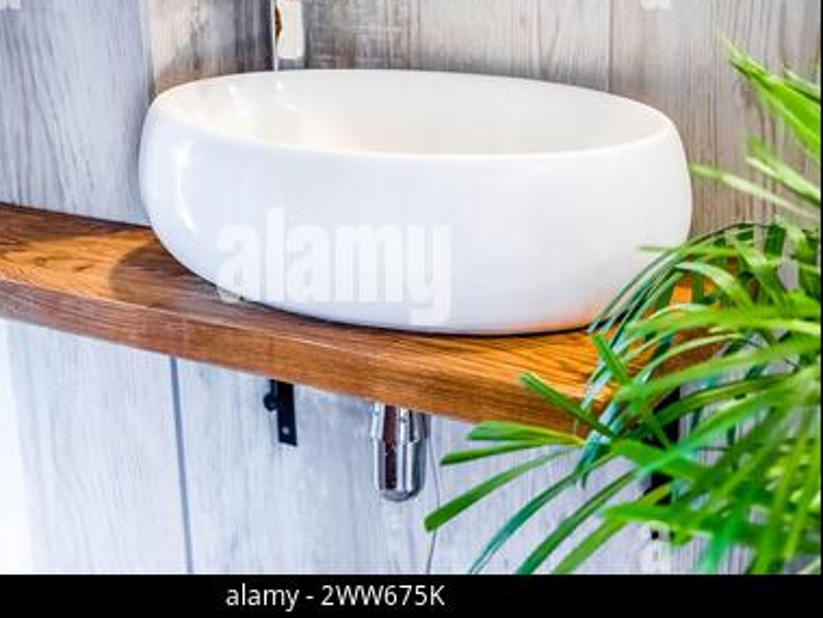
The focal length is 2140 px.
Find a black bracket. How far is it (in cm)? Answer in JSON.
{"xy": [282, 410], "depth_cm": 225.6}
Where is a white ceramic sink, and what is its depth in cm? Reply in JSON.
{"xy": [414, 194], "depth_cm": 178.8}
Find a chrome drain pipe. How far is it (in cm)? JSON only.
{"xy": [399, 452], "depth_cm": 211.8}
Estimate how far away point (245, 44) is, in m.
2.225
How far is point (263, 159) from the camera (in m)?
1.840
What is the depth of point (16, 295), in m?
2.043
